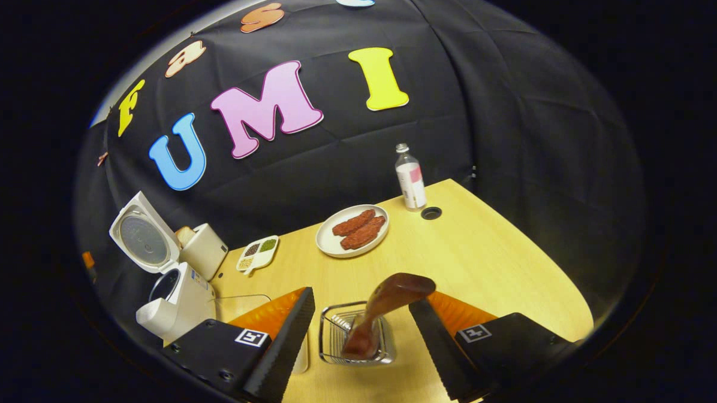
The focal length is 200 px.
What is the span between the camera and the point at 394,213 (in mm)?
535

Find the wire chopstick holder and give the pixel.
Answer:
[334,333]

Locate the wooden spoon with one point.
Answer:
(382, 312)

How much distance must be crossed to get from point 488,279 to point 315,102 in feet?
2.37

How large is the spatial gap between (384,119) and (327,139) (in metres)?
0.22

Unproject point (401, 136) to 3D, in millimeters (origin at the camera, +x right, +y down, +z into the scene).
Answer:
(160, -279, 677)

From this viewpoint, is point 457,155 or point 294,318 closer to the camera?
point 294,318

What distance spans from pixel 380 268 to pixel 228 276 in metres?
0.52

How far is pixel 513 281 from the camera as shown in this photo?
0.21m

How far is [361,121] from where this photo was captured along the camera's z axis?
0.63 meters

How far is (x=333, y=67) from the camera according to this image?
526 mm

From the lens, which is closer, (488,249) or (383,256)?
(488,249)

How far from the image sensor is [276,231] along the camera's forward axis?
746mm

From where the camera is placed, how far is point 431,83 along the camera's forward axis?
1.971ft

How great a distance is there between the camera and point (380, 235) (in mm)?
428

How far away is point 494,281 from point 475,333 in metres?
0.26

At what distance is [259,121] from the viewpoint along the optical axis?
0.55 meters

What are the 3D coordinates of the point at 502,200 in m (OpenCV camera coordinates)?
(0.639, -0.008, 0.684)

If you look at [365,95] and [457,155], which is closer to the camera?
[365,95]
